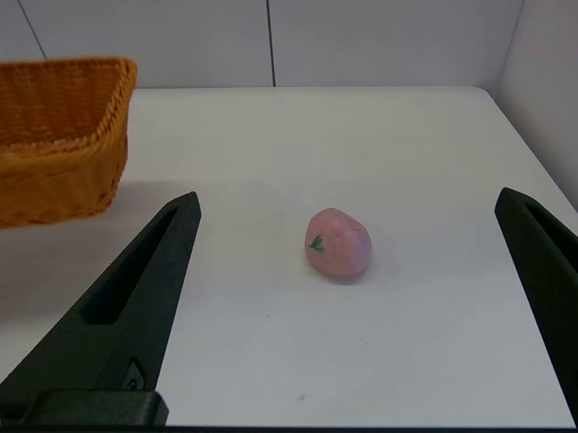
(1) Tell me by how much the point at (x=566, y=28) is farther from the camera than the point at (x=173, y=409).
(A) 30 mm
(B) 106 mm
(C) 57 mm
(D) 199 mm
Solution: D
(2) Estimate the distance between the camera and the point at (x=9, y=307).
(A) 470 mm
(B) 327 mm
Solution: B
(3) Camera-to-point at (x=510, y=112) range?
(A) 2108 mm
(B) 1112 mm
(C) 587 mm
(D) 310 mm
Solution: C
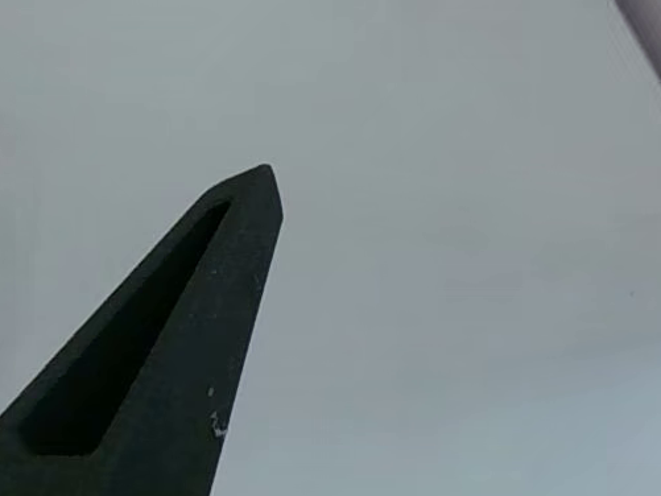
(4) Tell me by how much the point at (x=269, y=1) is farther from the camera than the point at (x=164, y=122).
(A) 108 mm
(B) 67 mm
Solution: A
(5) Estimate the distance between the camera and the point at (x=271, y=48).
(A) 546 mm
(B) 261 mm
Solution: A
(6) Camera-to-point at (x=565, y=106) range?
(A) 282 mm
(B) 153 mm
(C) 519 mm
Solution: C
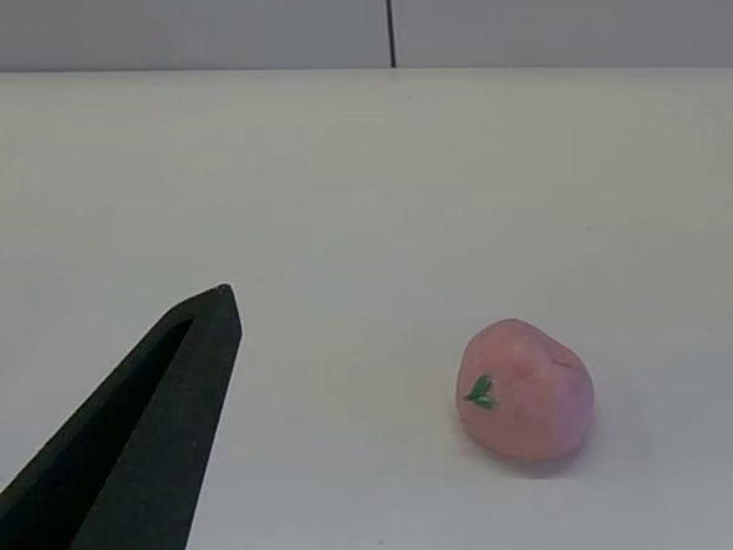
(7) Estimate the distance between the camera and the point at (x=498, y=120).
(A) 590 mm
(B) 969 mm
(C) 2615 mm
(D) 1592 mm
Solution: A
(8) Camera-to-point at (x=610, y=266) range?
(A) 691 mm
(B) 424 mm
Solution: B
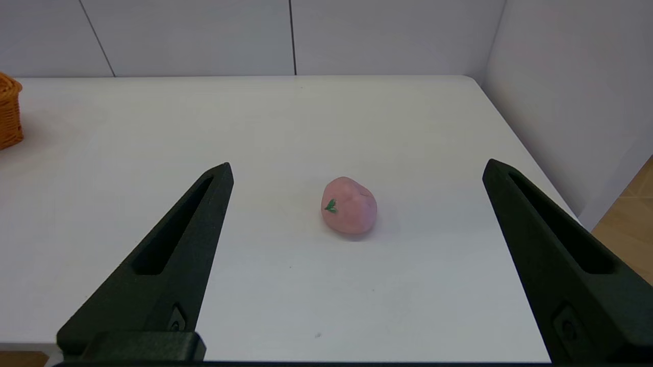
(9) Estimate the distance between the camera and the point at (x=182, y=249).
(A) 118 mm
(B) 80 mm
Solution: B
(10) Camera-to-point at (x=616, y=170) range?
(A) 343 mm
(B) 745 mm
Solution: A
